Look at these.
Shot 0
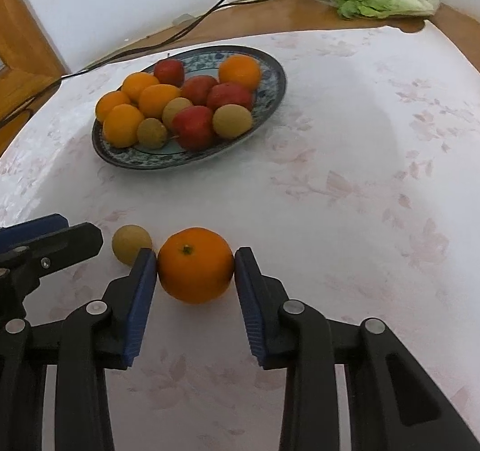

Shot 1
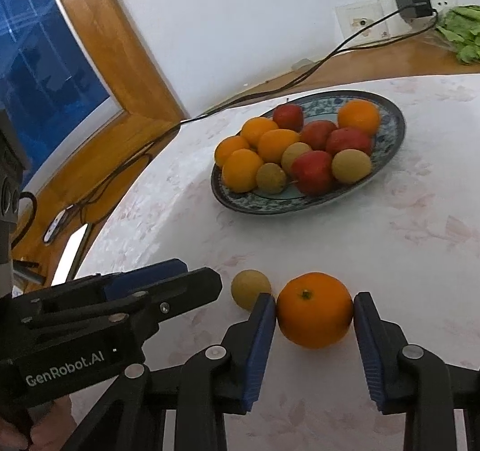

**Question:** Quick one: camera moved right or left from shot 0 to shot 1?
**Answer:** left

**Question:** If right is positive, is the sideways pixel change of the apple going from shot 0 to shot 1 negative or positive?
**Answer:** positive

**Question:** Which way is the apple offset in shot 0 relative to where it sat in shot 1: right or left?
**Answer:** left

